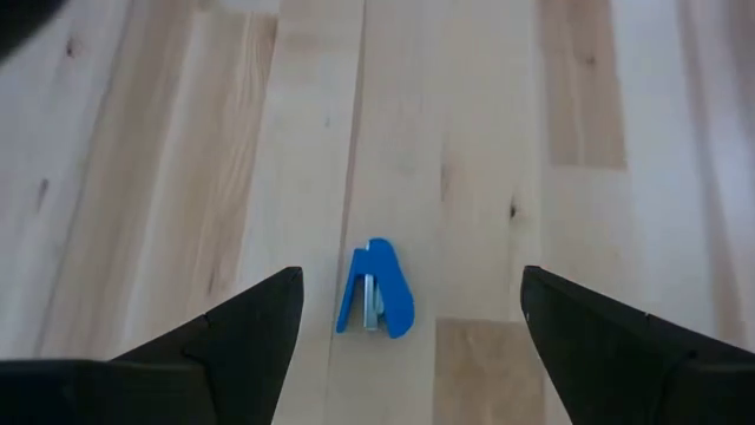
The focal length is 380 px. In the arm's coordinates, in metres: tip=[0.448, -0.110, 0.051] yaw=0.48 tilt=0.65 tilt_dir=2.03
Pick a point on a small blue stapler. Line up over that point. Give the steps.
Small blue stapler: pixel (376, 293)
Where the gripper would land: (405, 296)
Gap right in the image: about -0.011 m
Gap up in the image: about 0.001 m
Image right, in the arm's axes = (cos(yaw), sin(yaw)) = (cos(0.48), sin(0.48)) = (0.887, 0.462)
Image up, in the arm's axes = (-sin(yaw), cos(yaw)) = (-0.462, 0.887)
Move = gap right * image right + gap up * image up = -0.011 * (0.887, 0.462) + 0.001 * (-0.462, 0.887) = (-0.010, -0.004) m
Goal = tip + move = (0.448, -0.110) + (-0.010, -0.004) = (0.438, -0.114) m
Distance to move = sqrt((-0.010)^2 + (-0.004)^2) = 0.011 m
Lined up already (within 0.02 m)? 0.011 < 0.02, so yes
